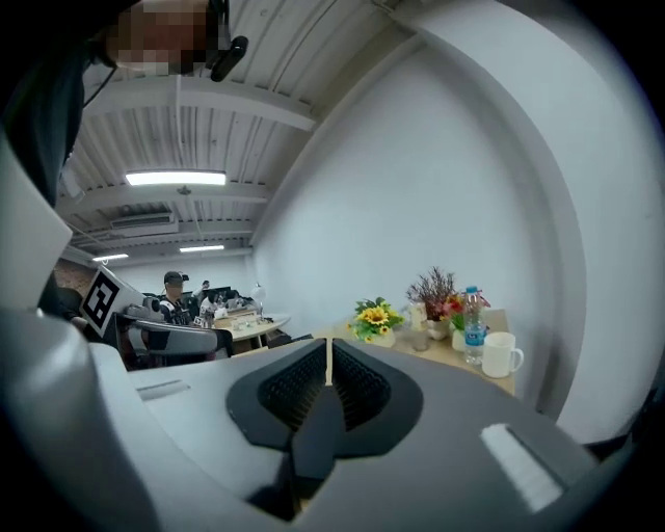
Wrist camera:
Is the spot at [451, 338] set back farther from the camera than the spot at [262, 151]?
=> No.
Checking: how far is the spot at [240, 132] from my camera right now? In centimeters, please. Round it. Say it as you would aloud.
=> One hundred forty-five centimetres.
From where the camera stands, is the spot at [227, 288] or the spot at [360, 202] closer?
=> The spot at [360, 202].
how far between the spot at [240, 132] and the spot at [227, 288]
In centimeters, please. Round it. Say it as you would aloud.
=> Four hundred thirty centimetres.
Which of the spot at [455, 264] and the spot at [297, 151] is at the front, depth-wise?
=> The spot at [455, 264].
Estimate the real-world distance between the spot at [297, 151] and the spot at [360, 202]. In centimeters, please. Round it. Say it as you would aloud.
=> One hundred twenty-four centimetres.
